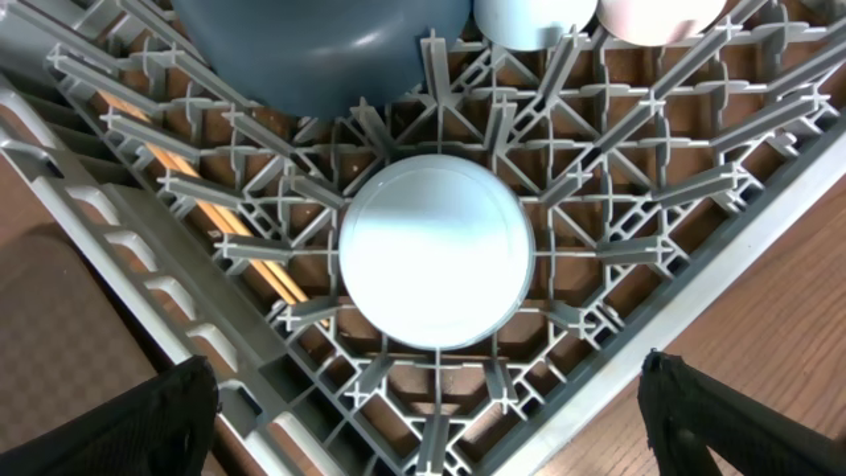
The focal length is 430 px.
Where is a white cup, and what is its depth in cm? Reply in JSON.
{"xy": [524, 25], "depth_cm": 24.8}
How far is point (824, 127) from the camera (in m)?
0.277
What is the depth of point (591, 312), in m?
0.290
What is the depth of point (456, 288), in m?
0.219
